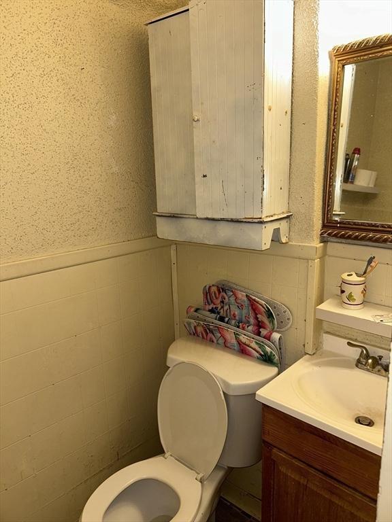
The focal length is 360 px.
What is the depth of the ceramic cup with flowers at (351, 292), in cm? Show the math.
Edge pixels: (353, 271), (353, 307)
Physical size across the view: about 11.9 cm
Size in the image = 307 - 271 = 36 px
Distance from the camera = focal length * physical size / size in the image = 360 * 11.9 / 36 = 119.0 cm
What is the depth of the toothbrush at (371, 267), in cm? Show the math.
Edge pixels: (377, 260), (364, 276)
Physical size across the view: about 6.7 cm
Size in the image = sqrt((377 - 364)^2 + (276 - 260)^2) = 21 px
Distance from the camera = focal length * physical size / size in the image = 360 * 6.7 / 21 = 114.9 cm
